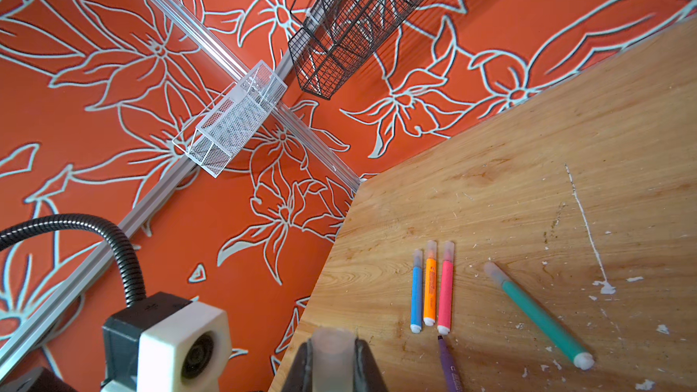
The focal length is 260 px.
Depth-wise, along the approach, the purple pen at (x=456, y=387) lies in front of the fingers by 4.3 inches.
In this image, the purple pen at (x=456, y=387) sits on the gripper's right.
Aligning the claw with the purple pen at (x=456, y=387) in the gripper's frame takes 5.3 inches right and 8.1 inches down.
